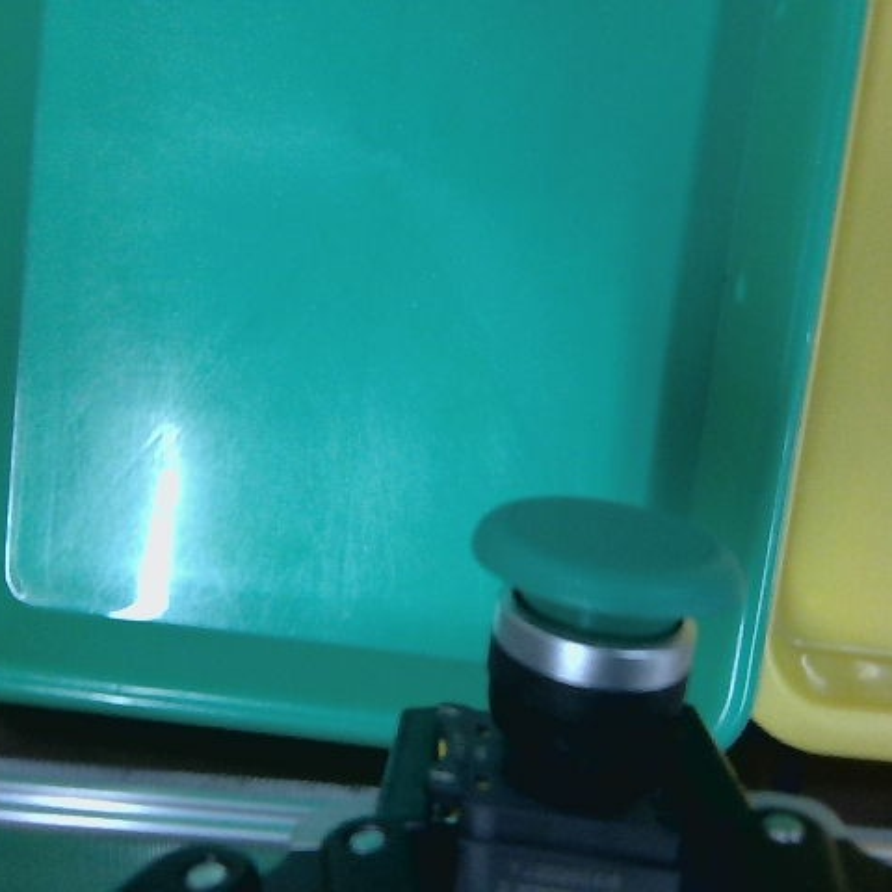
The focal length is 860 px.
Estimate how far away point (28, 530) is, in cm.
26.8
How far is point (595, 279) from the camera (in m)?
0.264
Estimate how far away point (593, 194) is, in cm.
26.1
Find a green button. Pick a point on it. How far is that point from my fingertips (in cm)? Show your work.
Where the fingertips would meet: pixel (546, 757), depth ≈ 16.0 cm
Green button: pixel (604, 567), depth ≈ 13.2 cm
Ahead = object depth - fingertip depth = 13.2 - 16.0 = -2.8 cm
Right of the fingertips ≈ 0.7 cm
Down from the fingertips ≈ -3.9 cm
Total distance = √(ahead² + right² + down²) = √((-2.8)² + 0.7² + (-3.9)²) = 4.9 cm
